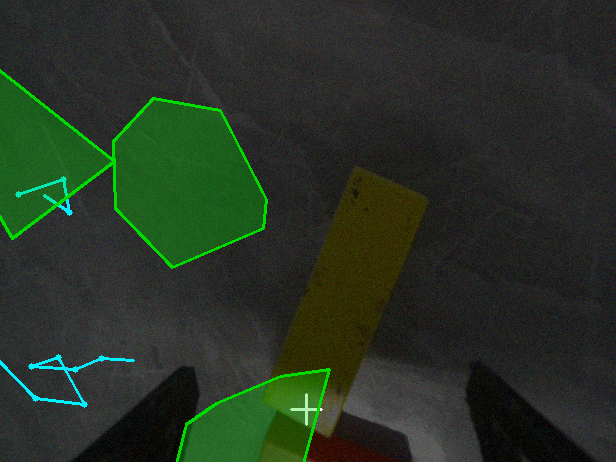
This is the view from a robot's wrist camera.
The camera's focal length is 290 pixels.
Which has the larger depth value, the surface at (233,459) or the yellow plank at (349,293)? surface at (233,459)
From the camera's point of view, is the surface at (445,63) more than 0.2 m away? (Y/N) N.
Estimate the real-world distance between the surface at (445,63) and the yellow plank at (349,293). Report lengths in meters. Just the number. 0.091
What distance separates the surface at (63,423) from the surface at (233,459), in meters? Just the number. 0.083
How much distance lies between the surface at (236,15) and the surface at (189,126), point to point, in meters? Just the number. 0.048
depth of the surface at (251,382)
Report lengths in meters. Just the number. 0.126
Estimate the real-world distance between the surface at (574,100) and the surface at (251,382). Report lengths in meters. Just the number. 0.166
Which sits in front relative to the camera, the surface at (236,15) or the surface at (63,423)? surface at (236,15)
